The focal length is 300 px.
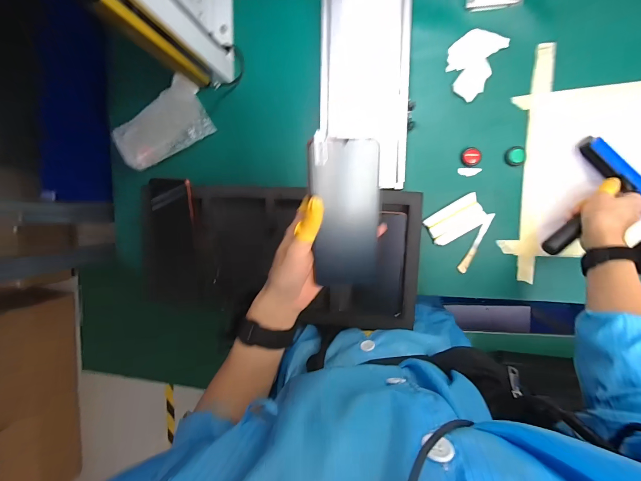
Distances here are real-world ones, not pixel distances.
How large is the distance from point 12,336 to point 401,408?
1.530 meters

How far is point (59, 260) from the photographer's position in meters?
1.263

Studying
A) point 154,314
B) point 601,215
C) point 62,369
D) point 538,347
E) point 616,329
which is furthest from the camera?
point 62,369

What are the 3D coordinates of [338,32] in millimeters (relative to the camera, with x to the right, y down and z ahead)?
(28, -318, 457)

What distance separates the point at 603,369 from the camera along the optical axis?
30.1cm

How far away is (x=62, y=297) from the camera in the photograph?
4.298 feet

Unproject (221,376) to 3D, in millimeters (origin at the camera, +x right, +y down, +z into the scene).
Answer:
(-106, 146, 320)

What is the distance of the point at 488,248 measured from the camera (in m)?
0.520

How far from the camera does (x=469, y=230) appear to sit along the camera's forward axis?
521 mm

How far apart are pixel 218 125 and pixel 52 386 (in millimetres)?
1497

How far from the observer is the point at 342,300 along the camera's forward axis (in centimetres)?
49.9

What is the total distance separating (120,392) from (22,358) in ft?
1.651

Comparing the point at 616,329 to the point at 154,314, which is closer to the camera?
the point at 616,329

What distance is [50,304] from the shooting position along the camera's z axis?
125.8 cm

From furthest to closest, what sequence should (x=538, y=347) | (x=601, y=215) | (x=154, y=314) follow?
1. (x=154, y=314)
2. (x=538, y=347)
3. (x=601, y=215)

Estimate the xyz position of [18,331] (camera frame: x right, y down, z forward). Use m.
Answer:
(-1.160, 0.348, 1.142)

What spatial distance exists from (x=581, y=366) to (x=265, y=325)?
0.349 m

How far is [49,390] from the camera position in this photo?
1.302 m

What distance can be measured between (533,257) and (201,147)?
631mm

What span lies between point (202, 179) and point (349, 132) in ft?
1.028

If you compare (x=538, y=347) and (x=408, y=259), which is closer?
(x=408, y=259)

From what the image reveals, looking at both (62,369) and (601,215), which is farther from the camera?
(62,369)

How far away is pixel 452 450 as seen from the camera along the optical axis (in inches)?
7.61
